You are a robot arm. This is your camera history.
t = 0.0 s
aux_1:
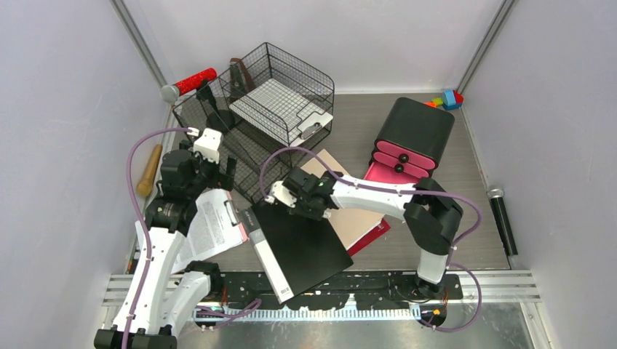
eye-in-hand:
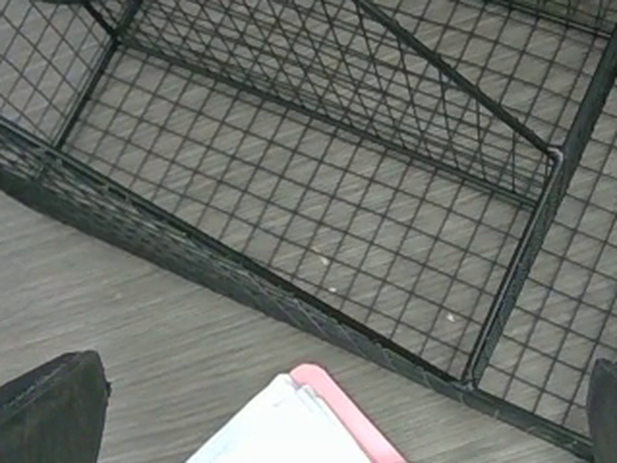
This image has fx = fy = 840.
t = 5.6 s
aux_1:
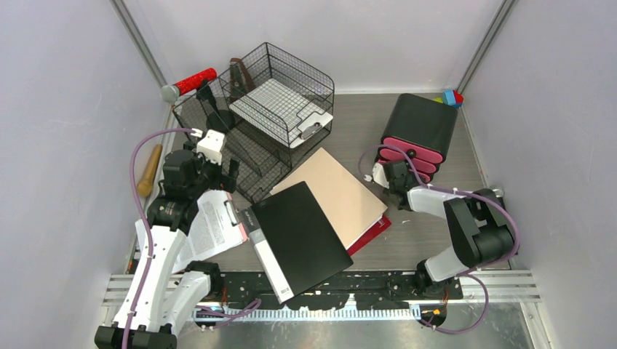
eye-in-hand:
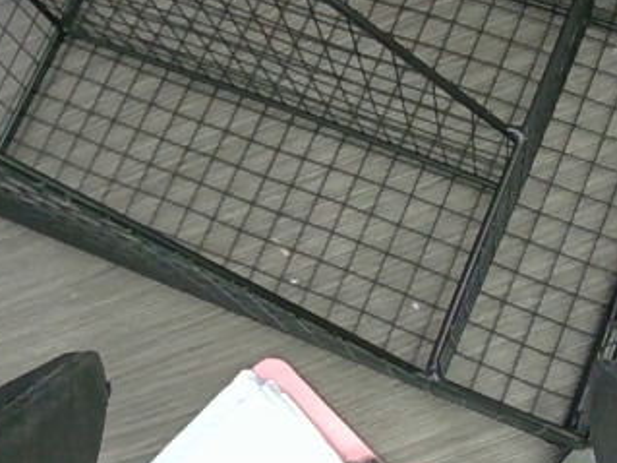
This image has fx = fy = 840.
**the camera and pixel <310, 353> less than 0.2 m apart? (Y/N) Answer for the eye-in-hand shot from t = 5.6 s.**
N

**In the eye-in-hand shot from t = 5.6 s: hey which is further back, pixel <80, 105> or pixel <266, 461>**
Pixel <80, 105>

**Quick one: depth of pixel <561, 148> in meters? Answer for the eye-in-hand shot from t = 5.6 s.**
0.370 m

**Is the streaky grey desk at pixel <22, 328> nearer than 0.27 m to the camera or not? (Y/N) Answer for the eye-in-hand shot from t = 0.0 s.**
N

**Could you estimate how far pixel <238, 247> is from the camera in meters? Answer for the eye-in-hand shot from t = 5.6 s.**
0.389 m

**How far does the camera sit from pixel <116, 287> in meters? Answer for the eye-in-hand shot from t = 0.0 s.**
0.412 m

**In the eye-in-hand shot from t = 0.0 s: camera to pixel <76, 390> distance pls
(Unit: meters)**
0.137 m

